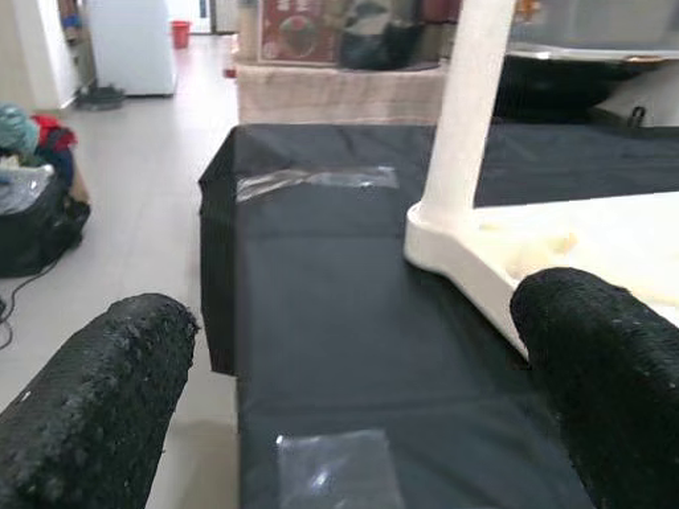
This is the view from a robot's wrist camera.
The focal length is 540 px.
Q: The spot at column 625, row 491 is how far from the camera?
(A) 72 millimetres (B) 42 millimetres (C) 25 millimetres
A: A
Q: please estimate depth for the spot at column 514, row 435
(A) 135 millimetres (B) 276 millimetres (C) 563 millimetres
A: B
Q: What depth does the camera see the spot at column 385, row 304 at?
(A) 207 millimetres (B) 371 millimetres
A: B
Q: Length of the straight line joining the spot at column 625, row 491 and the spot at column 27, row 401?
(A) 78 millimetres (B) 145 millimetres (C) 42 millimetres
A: A
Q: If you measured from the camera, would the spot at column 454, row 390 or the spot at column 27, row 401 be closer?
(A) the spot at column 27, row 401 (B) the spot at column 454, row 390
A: A
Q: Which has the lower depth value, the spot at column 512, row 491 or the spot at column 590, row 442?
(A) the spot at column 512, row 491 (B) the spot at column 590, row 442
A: B
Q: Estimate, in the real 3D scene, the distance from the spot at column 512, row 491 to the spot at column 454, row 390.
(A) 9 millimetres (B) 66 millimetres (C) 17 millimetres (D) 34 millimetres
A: B
